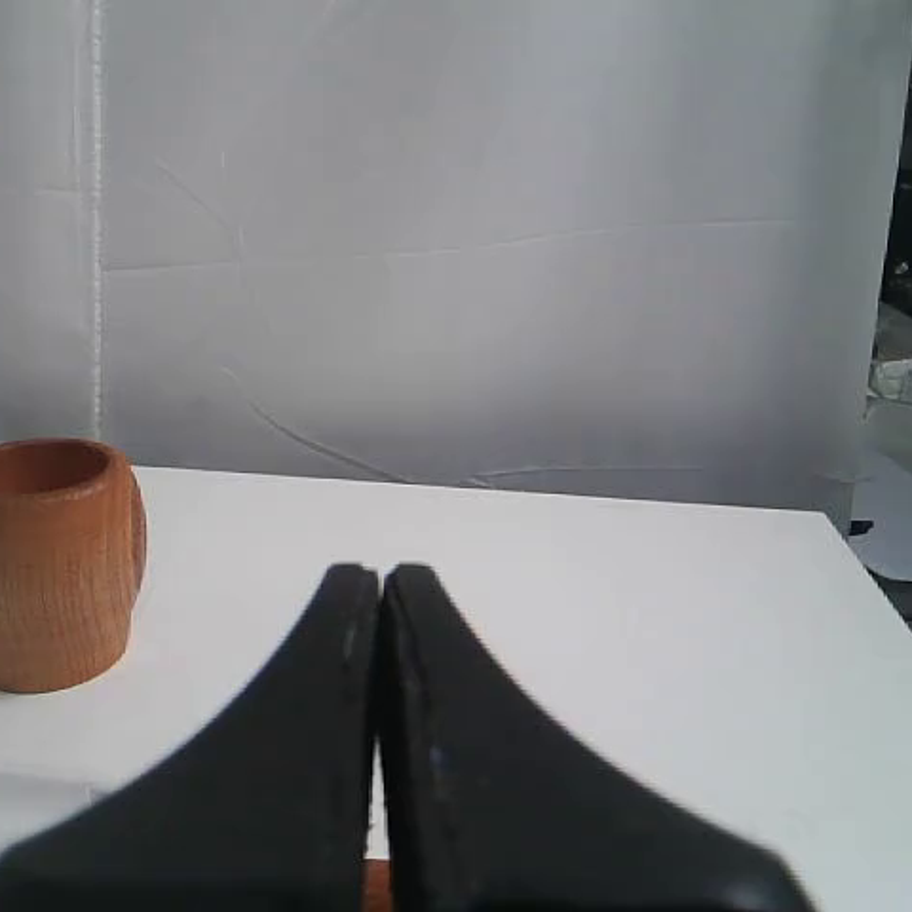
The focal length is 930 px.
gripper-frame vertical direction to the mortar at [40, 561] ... down
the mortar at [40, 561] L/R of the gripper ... left
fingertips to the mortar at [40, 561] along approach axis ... 29.8 centimeters
